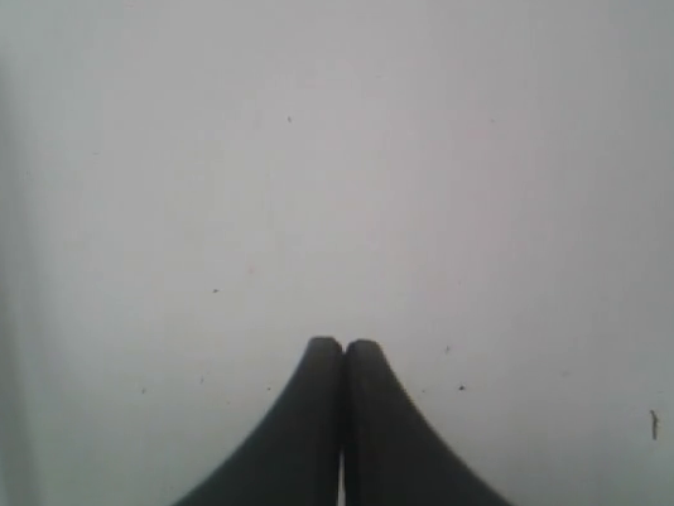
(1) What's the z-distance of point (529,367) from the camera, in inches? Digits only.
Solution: 12.2
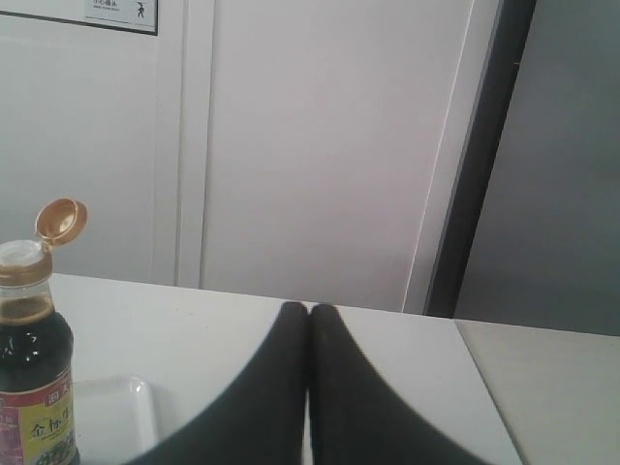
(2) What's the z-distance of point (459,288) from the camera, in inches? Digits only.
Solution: 46.8
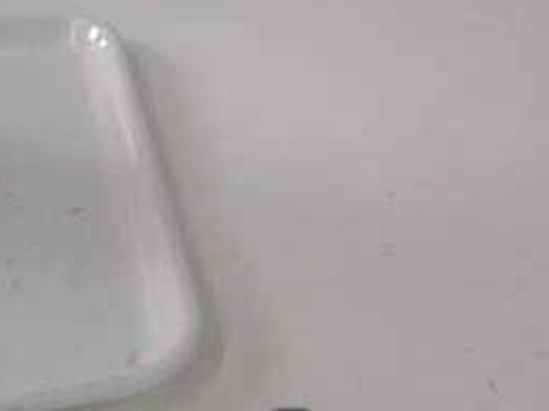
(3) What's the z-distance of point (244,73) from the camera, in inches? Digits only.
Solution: 20.1
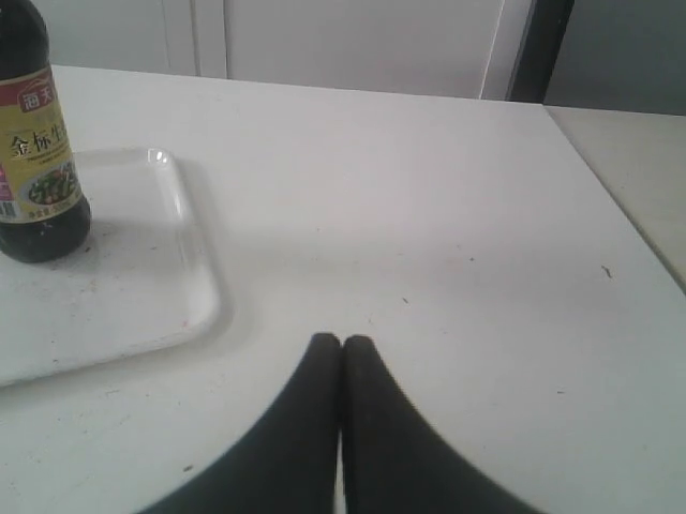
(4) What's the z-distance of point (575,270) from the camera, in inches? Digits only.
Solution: 16.4
